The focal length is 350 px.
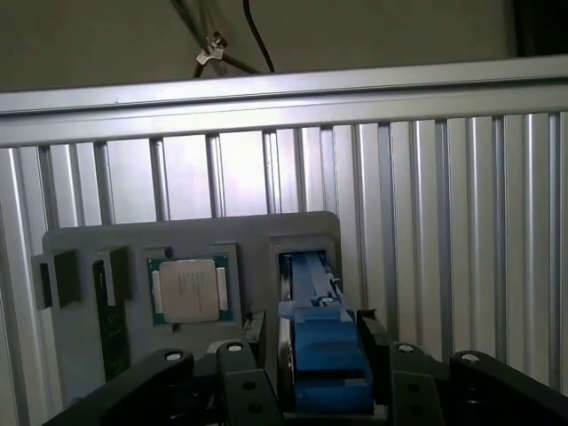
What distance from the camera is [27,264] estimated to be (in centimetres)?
24.8

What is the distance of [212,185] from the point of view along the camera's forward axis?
9.63 inches

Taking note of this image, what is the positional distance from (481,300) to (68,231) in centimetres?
29.7

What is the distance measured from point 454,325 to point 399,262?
63 mm

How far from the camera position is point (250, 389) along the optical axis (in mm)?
81

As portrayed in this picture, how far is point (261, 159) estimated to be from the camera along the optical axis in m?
0.24

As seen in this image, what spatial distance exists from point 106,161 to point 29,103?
0.06 metres

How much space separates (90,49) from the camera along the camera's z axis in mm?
994

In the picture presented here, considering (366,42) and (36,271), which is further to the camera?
(366,42)

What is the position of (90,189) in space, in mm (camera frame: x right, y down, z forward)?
(-138, -18, 244)

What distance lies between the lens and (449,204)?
24.6cm

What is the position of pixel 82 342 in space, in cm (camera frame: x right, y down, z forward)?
(-14.4, 9.0, 24.4)

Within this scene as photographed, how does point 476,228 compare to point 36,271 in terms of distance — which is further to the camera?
point 476,228

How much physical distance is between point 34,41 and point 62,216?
106.8 centimetres

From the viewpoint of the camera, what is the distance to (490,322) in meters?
0.25

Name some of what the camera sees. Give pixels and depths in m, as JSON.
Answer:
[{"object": "disk", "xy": [324, 364], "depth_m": 0.097}, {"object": "small square silver chip", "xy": [188, 287], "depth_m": 0.227}]

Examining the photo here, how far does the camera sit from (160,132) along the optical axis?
24.0 cm
